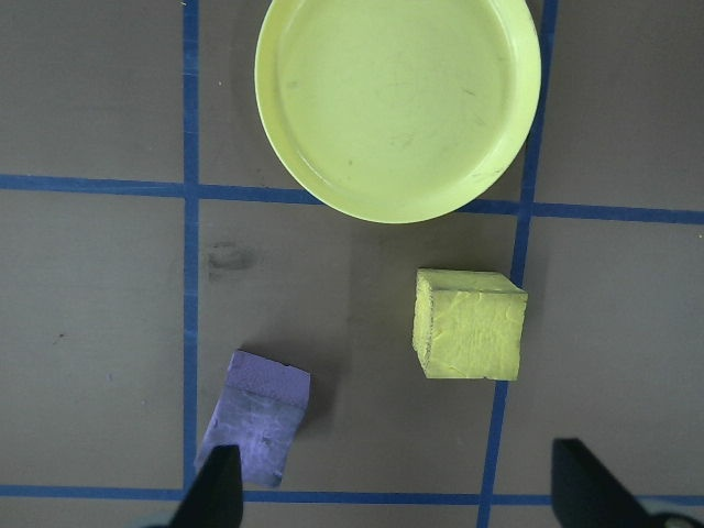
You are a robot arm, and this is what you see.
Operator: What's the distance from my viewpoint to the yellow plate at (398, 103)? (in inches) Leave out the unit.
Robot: 13.7
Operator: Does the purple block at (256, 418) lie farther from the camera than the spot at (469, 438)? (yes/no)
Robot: no
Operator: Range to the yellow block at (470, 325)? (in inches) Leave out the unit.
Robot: 12.7
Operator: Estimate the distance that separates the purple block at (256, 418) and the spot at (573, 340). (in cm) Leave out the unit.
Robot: 24.5
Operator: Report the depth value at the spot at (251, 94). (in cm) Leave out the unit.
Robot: 34.2
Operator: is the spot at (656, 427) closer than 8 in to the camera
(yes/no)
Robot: no
